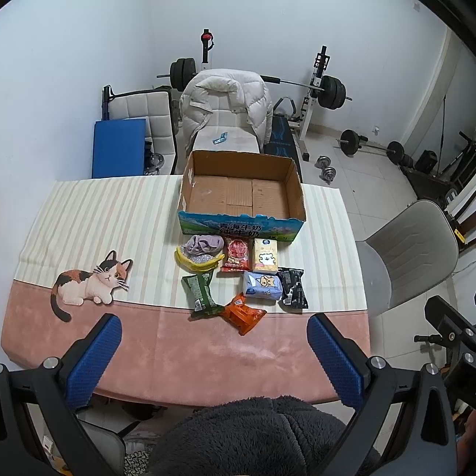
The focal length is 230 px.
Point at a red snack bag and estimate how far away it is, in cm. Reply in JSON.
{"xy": [237, 248], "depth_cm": 58.4}
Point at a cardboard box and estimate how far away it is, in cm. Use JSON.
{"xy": [233, 194], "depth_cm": 69.6}
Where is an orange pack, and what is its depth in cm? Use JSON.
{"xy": [244, 316], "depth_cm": 48.9}
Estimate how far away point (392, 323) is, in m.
1.128
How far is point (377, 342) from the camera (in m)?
1.076
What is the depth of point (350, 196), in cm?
164.7
